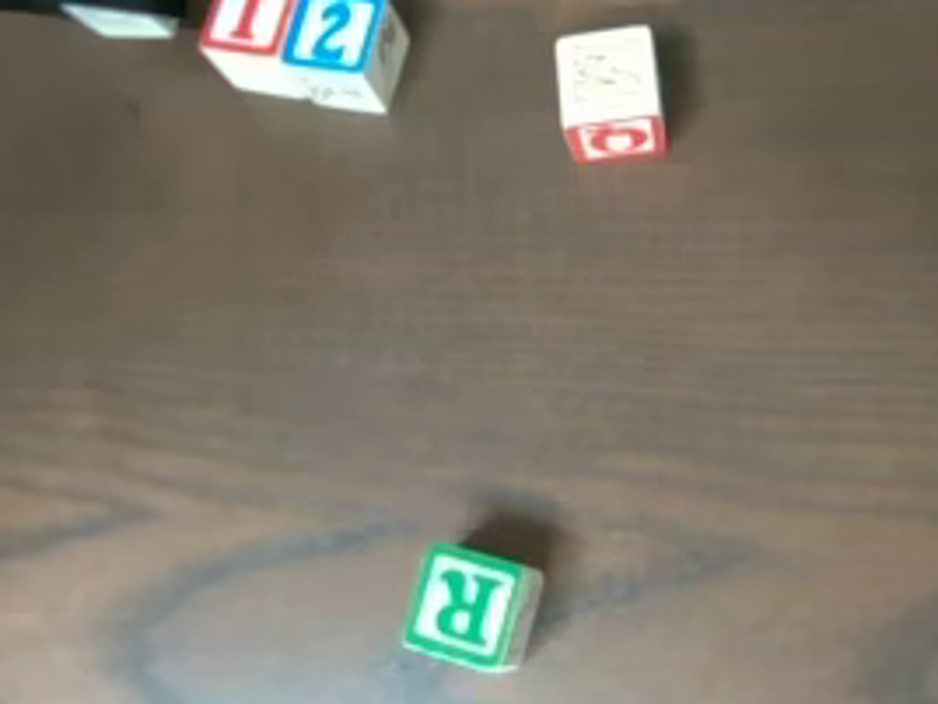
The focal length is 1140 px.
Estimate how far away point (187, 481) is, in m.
0.372
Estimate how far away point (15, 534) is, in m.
0.379
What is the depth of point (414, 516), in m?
0.354
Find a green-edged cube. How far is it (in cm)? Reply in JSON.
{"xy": [474, 604], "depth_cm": 31.3}
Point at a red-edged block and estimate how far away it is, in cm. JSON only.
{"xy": [257, 1], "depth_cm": 37.6}
